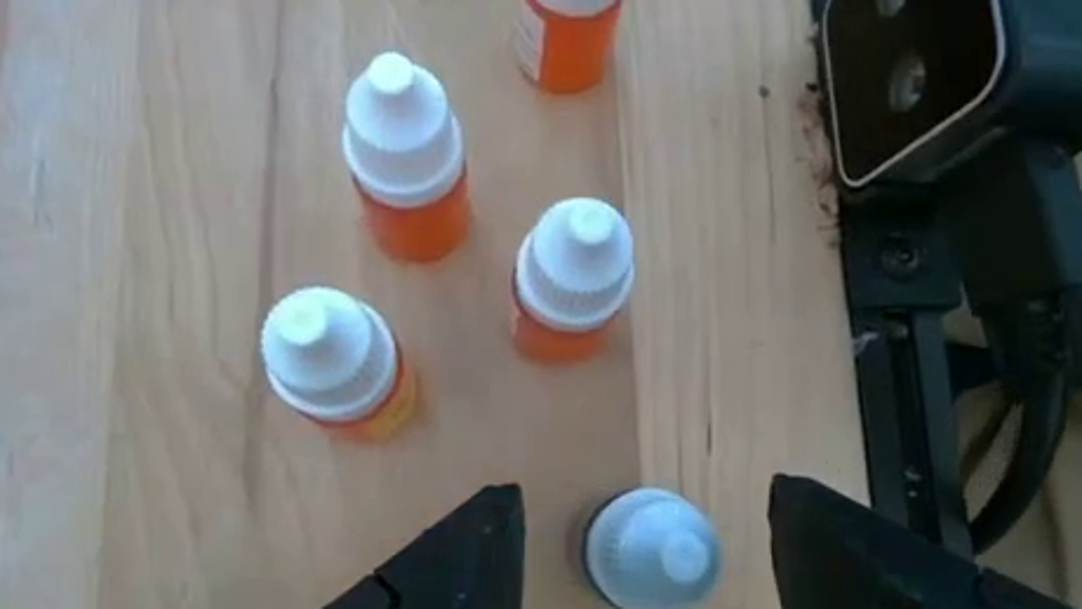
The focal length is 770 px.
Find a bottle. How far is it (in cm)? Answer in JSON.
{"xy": [401, 142], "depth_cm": 10.2}
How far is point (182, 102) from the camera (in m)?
0.140
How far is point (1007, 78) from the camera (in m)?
0.102
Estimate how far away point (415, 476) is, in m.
0.133
